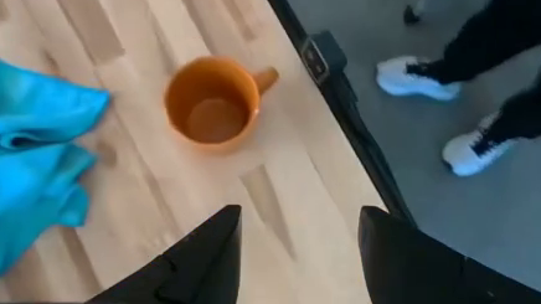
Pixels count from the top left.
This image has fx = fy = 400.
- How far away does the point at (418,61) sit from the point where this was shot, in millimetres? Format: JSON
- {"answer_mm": 1447}
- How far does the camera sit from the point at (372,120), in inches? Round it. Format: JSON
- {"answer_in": 56}
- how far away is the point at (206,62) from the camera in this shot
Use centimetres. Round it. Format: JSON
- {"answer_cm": 38}
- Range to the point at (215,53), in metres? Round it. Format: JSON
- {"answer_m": 0.49}
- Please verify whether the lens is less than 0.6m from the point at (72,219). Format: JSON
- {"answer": true}
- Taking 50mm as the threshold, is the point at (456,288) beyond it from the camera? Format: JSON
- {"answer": true}
